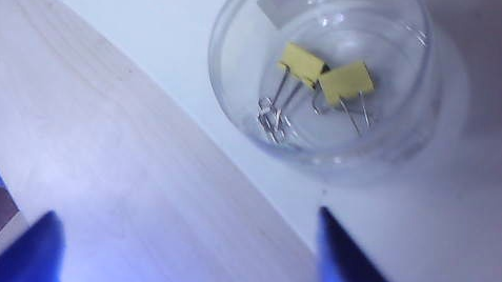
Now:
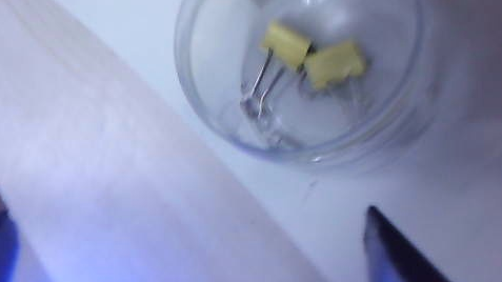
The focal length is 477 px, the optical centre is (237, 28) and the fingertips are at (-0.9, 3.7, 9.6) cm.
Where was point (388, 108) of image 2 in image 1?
[394, 121]
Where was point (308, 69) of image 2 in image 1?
[323, 86]
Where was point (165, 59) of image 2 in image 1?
[194, 73]
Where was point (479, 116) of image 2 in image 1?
[479, 129]
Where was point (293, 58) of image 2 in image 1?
[308, 75]
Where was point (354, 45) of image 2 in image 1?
[364, 65]
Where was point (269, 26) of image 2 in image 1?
[287, 46]
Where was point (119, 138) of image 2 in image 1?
[135, 151]
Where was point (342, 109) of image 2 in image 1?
[353, 123]
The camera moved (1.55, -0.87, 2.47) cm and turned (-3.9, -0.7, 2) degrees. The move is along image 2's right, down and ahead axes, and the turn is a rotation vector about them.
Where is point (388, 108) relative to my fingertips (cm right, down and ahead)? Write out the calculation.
Same point in image 1: (394, 121)
Lens distortion: small
With the camera's turn undone = (394, 121) rotated by (3.9, 0.7, -2) degrees = (401, 82)
Disparity in y = 82 - 108 = -26 px
Pixels from centre = 82 - 28 = 54 px
Depth = (focal length * move down - pixels from centre * move ahead) / disparity = (477 * (-0.87) - 54 * 2.47) / (-26) = (-414.99 - 133.38) / (-26) = -548.37 / (-26) = 21.1 cm
Right of the camera = (x - centre x) * depth / focal length = (388 - 237) * 21.1 / 477 = 6.7 cm
Down from the camera = (y - centre y) * depth / focal length = (108 - 28) * 21.1 / 477 = 3.5 cm
Offset = (right, down, depth) - fingertips = (6.7, 3.5, 21.1) - (-0.9, 3.7, 9.6) = (7.6, -0.2, 11.5) cm
Between the fingers? no
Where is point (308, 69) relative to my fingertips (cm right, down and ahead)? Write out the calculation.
Same point in image 1: (323, 86)
Lens distortion: small
With the camera's turn undone = (323, 86) rotated by (3.9, 0.7, -2) degrees = (330, 50)
Disparity in x = 330 - 308 = 22 px
Pixels from centre = 330 - 237 = 93 px
Depth = (focal length * move right - pixels from centre * move ahead) / disparity = (477 * 1.55 - 93 * 2.47) / 22 = (739.35 - 229.71) / 22 = 509.64 / 22 = 23.2 cm
Right of the camera = (x - centre x) * depth / focal length = (308 - 237) * 23.2 / 477 = 3.5 cm
Down from the camera = (y - centre y) * depth / focal length = (69 - 28) * 23.2 / 477 = 2.0 cm
Offset = (right, down, depth) - fingertips = (3.5, 2.0, 23.2) - (-0.9, 3.7, 9.6) = (4.4, -1.7, 13.6) cm
Between the fingers? no
